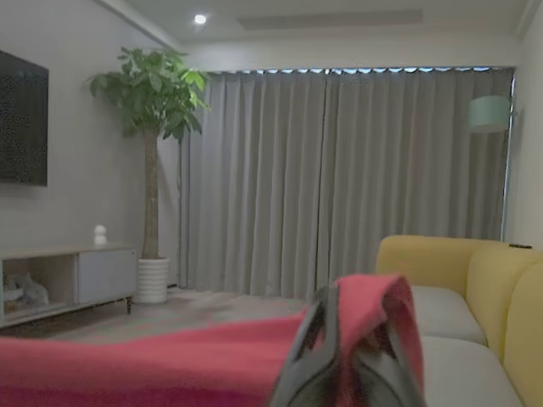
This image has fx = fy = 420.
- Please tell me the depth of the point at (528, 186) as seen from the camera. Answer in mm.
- 2453 millimetres.
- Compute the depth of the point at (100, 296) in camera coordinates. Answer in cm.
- 281.1 centimetres.
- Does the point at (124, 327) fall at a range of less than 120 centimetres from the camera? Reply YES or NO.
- NO.
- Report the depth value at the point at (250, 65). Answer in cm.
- 397.5 centimetres.
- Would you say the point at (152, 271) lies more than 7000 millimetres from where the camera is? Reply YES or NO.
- NO.
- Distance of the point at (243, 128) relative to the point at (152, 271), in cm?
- 150.9 centimetres.
